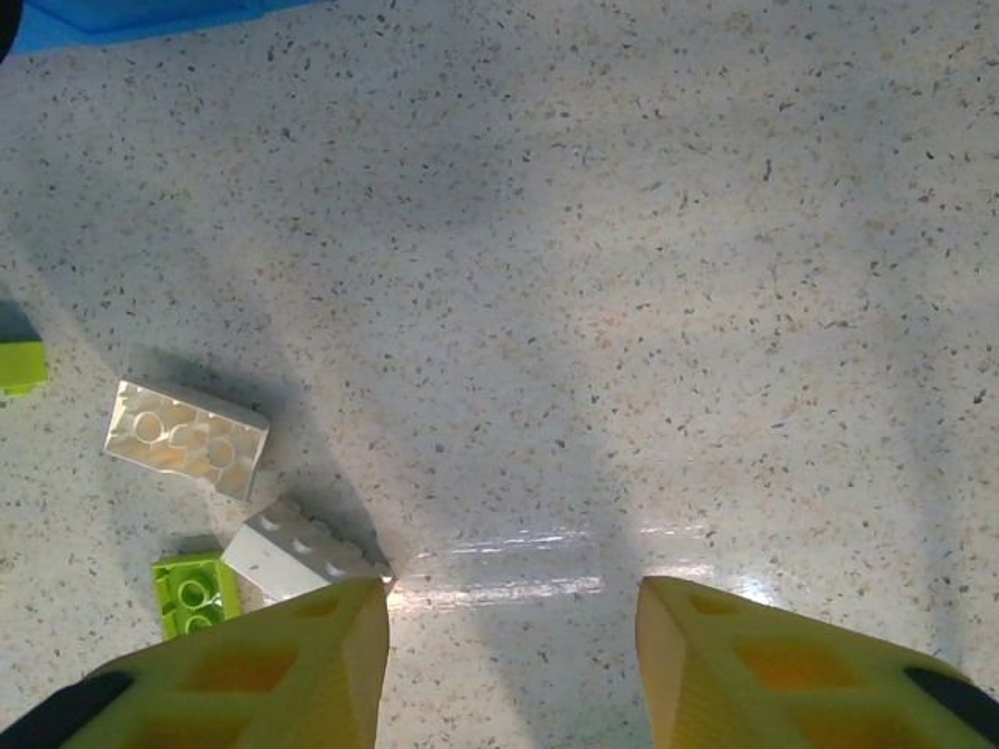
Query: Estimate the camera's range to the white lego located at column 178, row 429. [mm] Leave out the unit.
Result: 244
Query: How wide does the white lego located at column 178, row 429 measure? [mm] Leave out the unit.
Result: 34
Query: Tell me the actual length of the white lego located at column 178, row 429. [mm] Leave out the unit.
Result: 64
